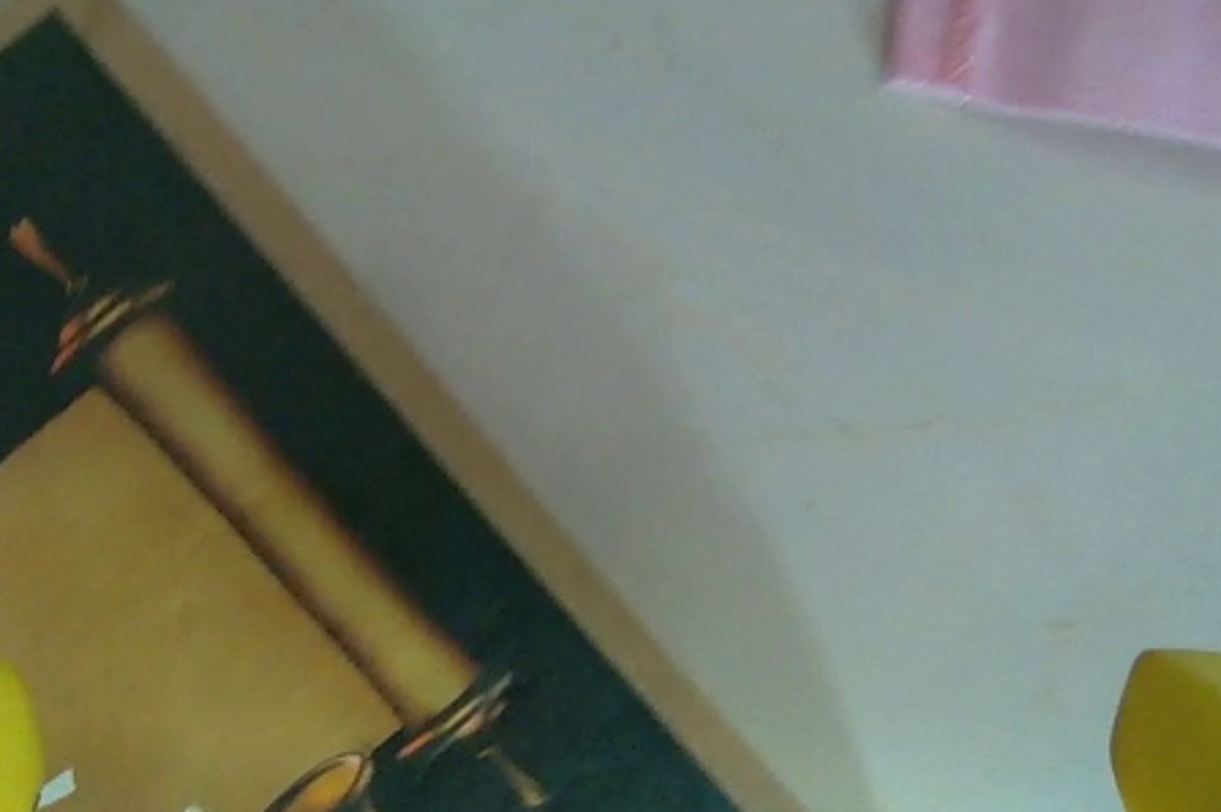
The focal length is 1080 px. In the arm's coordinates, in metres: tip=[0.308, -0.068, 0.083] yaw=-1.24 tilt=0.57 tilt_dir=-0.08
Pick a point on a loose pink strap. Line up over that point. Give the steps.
Loose pink strap: at (1129, 69)
Going straight down, the gripper lands at: (486, 604)
Offset right in the picture: about 0.113 m
Offset up in the picture: about 0.080 m
Picture right, in the arm's axes = (cos(yaw), sin(yaw)) = (cos(-1.24), sin(-1.24)) = (0.325, -0.946)
Picture up, in the arm's axes = (-sin(yaw), cos(yaw)) = (0.946, 0.325)
Move = offset right * picture right + offset up * picture up = 0.113 * (0.325, -0.946) + 0.080 * (0.946, 0.325) = (0.112, -0.081) m
New position = tip + move = (0.308, -0.068) + (0.112, -0.081) = (0.420, -0.149) m
Length of the move = sqrt(0.112^2 + (-0.081)^2) = 0.138 m
Lined up already (within 0.02 m)? 0.138 >= 0.02, so no
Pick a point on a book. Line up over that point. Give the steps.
Book: at (94, 587)
Going straight down, the gripper lands at: (486, 604)
Offset right in the picture: about -0.048 m
Offset up in the picture: about 0.005 m
Picture right, in the arm's axes = (cos(yaw), sin(yaw)) = (cos(-1.24), sin(-1.24)) = (0.325, -0.946)
Picture up, in the arm's axes = (-sin(yaw), cos(yaw)) = (0.946, 0.325)
Move = offset right * picture right + offset up * picture up = -0.048 * (0.325, -0.946) + 0.005 * (0.946, 0.325) = (-0.011, 0.047) m
New position = tip + move = (0.308, -0.068) + (-0.011, 0.047) = (0.297, -0.021) m
Length of the move = sqrt((-0.011)^2 + 0.047^2) = 0.048 m
Lined up already (within 0.02 m)? 0.048 >= 0.02, so no
